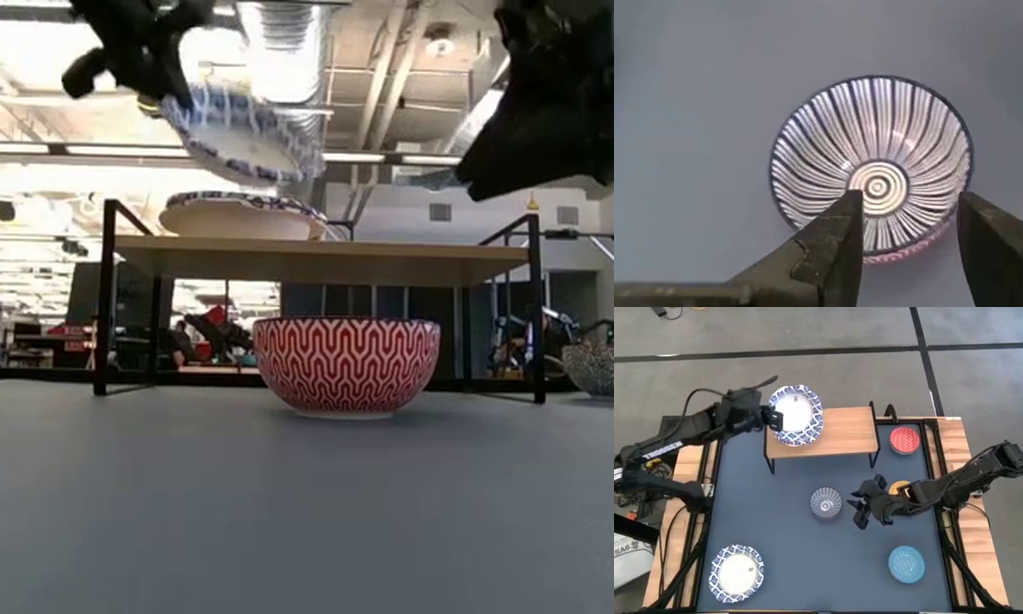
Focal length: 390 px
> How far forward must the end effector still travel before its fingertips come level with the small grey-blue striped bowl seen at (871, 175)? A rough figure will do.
About 140 millimeters.
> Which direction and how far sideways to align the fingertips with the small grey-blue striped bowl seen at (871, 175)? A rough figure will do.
13 millimeters to the left.
